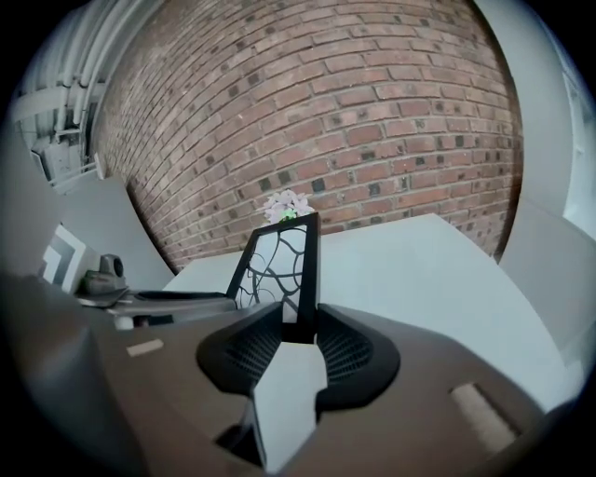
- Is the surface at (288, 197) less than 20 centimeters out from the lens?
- no
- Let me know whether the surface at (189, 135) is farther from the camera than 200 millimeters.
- yes
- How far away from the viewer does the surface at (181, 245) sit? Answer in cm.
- about 73.6 centimeters
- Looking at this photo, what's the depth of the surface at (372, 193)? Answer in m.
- about 0.415 meters
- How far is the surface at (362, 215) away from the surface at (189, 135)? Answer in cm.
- about 73.9 centimeters
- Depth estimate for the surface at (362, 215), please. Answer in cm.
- about 45.9 centimeters
